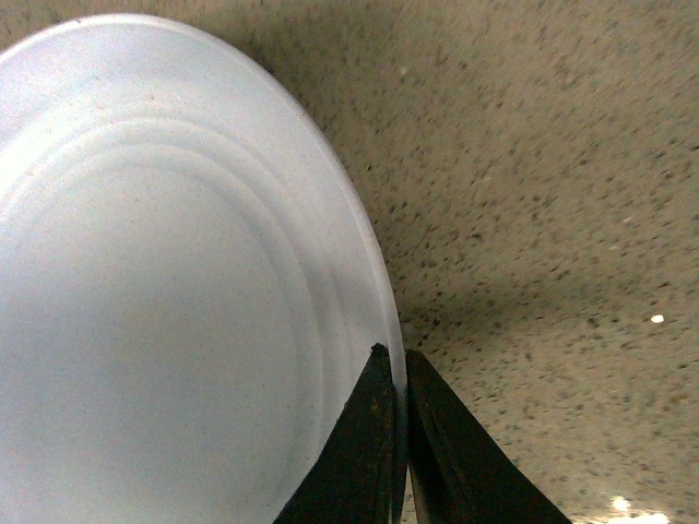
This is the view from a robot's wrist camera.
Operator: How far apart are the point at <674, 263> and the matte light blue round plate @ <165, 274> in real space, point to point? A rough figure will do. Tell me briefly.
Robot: Estimated: 17 cm.
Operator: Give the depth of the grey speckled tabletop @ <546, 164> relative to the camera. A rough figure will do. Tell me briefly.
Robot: Depth: 15 cm.
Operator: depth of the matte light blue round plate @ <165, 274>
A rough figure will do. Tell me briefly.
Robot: It's roughly 14 cm from the lens.
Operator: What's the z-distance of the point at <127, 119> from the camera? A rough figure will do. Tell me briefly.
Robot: I'd say 15 cm.
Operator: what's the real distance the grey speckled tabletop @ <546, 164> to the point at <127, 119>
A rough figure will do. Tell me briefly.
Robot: Roughly 15 cm.
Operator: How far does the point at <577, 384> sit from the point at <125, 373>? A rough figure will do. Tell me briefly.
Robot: It's about 15 cm.
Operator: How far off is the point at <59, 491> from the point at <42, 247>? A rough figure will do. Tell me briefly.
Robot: 9 cm
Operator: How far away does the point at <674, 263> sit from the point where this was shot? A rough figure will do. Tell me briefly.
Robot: The point at <674, 263> sits about 14 cm away.
